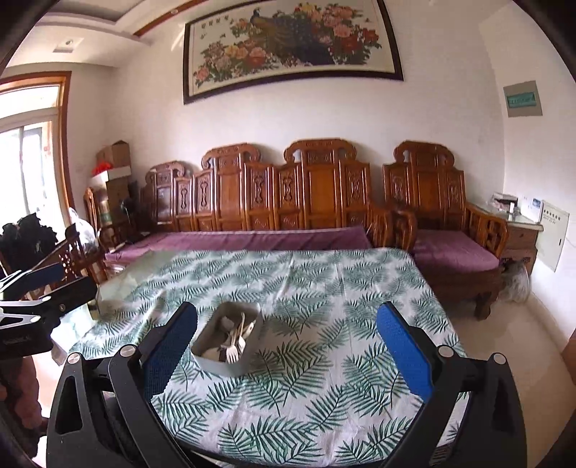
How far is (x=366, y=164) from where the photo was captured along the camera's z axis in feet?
4.718

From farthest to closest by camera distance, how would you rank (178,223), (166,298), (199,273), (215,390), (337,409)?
(178,223) > (199,273) > (166,298) > (215,390) > (337,409)

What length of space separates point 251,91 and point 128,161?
1.507 meters

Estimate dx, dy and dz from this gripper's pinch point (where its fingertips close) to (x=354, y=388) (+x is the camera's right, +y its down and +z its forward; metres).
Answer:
(0.133, 0.252, 0.228)

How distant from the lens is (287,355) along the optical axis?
1.511ft

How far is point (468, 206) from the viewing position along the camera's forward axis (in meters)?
1.218

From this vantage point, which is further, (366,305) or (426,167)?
(426,167)

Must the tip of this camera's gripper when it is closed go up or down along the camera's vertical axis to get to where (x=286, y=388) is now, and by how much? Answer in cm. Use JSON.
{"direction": "down", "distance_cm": 25.6}

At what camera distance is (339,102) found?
1.362 meters

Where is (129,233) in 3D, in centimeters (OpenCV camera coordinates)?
(-146.6, -9.4, 169.2)

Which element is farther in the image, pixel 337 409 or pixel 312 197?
pixel 312 197

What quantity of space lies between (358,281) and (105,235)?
198.3cm

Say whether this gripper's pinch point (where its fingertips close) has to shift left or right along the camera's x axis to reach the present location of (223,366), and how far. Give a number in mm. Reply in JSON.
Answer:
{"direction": "left", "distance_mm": 131}

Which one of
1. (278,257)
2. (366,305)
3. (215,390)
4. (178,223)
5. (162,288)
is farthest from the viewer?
(178,223)

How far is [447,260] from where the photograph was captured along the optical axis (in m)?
0.927

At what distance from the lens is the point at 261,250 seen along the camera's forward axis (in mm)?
1308

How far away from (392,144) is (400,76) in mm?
587

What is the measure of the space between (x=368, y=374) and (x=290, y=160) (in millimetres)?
1474

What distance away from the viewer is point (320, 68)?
4.150 ft

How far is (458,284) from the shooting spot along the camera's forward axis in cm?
90.4

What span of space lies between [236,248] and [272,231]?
1.103 ft

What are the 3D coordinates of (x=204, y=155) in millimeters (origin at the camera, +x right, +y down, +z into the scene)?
(-690, -733, 1669)

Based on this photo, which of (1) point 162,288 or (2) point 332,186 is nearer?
(1) point 162,288

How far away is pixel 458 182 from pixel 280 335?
5.526ft

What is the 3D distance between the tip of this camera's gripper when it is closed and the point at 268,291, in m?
0.600

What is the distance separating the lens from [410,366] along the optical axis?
2.94 inches

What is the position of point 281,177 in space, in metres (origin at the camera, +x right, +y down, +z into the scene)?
(-0.039, -0.484, 1.584)
